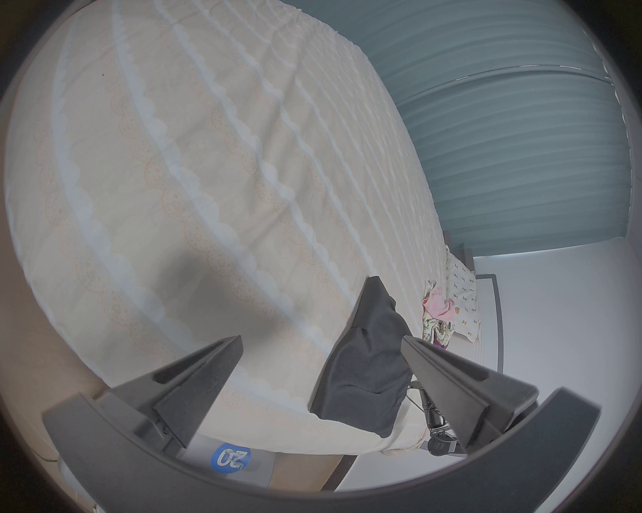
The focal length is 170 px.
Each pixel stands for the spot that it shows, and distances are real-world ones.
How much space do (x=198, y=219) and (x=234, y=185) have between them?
4.2 centimetres

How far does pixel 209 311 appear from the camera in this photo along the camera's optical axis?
109 millimetres

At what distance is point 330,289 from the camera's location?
0.204 metres

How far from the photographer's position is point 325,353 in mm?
188

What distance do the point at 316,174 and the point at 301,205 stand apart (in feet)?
0.178

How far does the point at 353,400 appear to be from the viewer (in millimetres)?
199

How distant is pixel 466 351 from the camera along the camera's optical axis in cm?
90.9

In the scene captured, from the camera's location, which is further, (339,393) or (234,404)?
(339,393)

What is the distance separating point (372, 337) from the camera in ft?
0.710

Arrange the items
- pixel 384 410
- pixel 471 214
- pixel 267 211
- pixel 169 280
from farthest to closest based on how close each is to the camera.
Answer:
pixel 471 214
pixel 384 410
pixel 267 211
pixel 169 280

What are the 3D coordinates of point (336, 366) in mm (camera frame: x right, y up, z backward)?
(19, -130, -184)

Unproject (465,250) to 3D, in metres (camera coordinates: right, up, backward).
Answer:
(1.527, 0.063, -1.494)

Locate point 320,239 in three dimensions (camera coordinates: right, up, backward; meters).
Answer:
(0.001, 0.020, -0.200)

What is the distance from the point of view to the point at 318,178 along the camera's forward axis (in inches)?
8.08

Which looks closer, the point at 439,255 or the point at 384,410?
the point at 384,410

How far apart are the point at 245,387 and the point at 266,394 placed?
2.4cm

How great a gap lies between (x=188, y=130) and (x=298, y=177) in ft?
0.389

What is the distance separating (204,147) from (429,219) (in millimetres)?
1011

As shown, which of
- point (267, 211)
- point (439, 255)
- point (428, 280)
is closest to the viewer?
point (267, 211)

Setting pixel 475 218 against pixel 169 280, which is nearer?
pixel 169 280

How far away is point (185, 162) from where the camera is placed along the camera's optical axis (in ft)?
0.326

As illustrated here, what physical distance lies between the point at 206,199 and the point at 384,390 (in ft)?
1.244

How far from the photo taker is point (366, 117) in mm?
372
